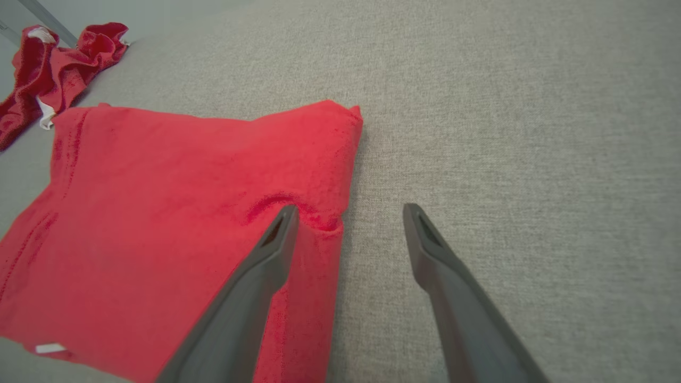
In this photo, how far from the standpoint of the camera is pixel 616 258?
10.3cm

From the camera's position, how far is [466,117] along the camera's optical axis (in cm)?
14.8

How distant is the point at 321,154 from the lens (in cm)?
13.8

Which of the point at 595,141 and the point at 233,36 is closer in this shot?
the point at 595,141

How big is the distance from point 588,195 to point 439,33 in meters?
0.144

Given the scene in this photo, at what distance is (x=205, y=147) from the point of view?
171 mm

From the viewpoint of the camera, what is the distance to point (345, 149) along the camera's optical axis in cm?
14.0

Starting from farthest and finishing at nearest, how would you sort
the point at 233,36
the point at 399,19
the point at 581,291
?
the point at 233,36
the point at 399,19
the point at 581,291

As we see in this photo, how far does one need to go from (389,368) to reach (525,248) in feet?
0.258

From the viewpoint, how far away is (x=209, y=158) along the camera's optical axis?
6.50 inches

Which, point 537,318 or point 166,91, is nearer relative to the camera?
point 537,318

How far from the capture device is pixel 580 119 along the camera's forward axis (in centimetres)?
13.1

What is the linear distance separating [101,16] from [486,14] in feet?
3.155

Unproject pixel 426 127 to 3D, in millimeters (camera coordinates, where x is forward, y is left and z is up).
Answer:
(152, -51, 37)

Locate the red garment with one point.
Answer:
[175, 223]

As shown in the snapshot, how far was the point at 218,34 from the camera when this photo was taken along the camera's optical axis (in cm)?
29.7

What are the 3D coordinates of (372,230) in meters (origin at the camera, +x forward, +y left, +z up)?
(0.134, -0.017, -0.020)

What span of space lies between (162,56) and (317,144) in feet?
1.007
